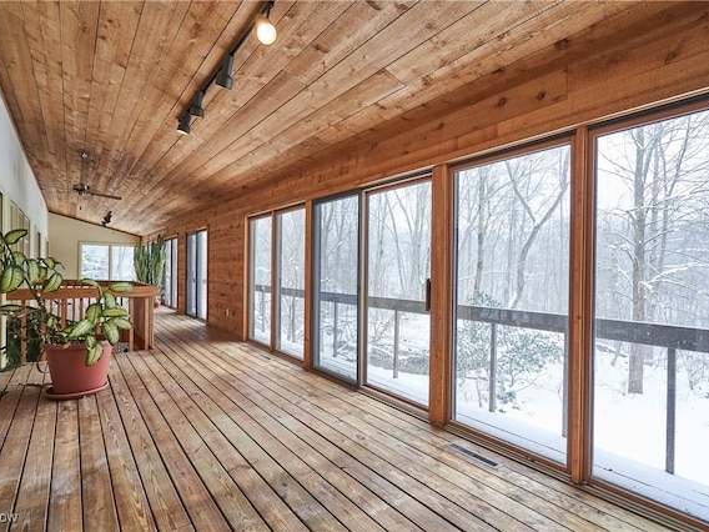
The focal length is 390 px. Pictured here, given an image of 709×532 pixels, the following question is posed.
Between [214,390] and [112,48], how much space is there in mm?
2763

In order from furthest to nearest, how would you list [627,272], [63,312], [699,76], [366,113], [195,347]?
[195,347] → [63,312] → [366,113] → [627,272] → [699,76]

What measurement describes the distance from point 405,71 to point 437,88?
265mm

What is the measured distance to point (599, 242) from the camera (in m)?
2.09

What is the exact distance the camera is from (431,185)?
9.89 feet

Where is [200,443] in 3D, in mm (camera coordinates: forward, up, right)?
(2467, -1137, -986)

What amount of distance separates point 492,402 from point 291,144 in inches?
110

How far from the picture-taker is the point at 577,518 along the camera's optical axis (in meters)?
1.81

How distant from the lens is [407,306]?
134 inches

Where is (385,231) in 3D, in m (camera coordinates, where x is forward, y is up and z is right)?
(3.56, 0.31, 0.28)

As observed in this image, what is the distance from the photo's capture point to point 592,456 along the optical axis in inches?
82.3

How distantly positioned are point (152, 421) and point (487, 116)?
3.14 meters

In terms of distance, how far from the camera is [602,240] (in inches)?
82.1

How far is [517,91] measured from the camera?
2.36 meters

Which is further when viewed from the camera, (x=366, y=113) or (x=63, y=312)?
(x=63, y=312)

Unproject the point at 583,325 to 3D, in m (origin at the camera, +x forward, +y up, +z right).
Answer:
(2.10, -0.32, 1.22)

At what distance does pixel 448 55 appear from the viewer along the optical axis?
7.00 ft

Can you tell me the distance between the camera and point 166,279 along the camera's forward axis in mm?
10488

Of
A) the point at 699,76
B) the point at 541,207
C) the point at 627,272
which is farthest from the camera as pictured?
the point at 541,207

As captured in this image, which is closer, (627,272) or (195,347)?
(627,272)

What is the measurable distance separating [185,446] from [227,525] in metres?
0.88

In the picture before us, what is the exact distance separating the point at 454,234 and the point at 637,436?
1.55 metres

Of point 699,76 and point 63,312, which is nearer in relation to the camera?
point 699,76
